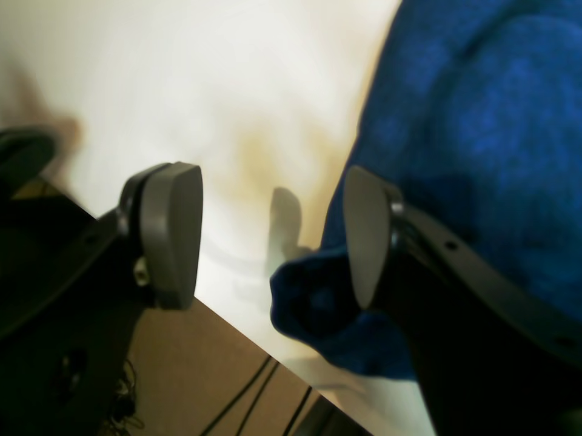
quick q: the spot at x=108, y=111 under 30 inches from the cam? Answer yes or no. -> yes
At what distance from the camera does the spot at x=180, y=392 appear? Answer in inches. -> 65 inches, roughly.
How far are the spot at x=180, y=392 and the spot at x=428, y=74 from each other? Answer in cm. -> Around 189 centimetres, point to point.
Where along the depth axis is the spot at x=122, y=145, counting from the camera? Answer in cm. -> 29 centimetres from the camera.
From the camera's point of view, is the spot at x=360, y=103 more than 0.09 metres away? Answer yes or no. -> yes
